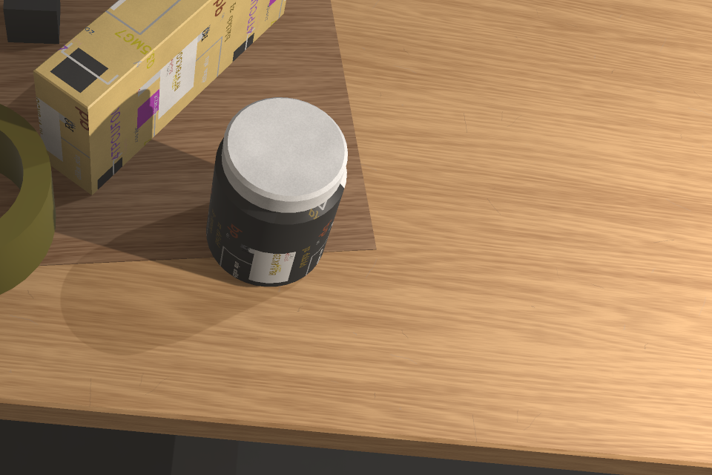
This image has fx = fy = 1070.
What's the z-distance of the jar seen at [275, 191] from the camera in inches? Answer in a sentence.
The camera is 20.8 inches from the jar seen at [275, 191].

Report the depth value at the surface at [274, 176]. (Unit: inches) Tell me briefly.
About 21.0 inches.

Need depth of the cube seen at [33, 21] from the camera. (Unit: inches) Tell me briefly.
Looks like 25.4 inches.

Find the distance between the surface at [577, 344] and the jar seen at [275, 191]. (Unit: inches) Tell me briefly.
About 8.5 inches, straight-line.

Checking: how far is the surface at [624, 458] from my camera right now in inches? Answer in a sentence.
Its depth is about 23.7 inches.

